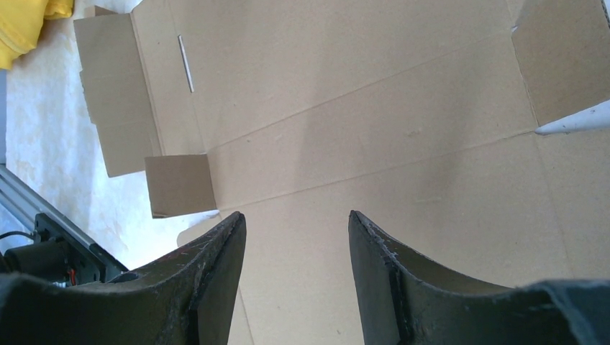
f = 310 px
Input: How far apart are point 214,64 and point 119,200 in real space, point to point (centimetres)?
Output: It's about 23.0 cm.
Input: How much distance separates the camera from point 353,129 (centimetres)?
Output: Its depth is about 22.7 cm.
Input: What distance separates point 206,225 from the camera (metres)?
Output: Maybe 0.315 m.
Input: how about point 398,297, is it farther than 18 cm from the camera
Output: No
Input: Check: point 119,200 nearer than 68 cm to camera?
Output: Yes
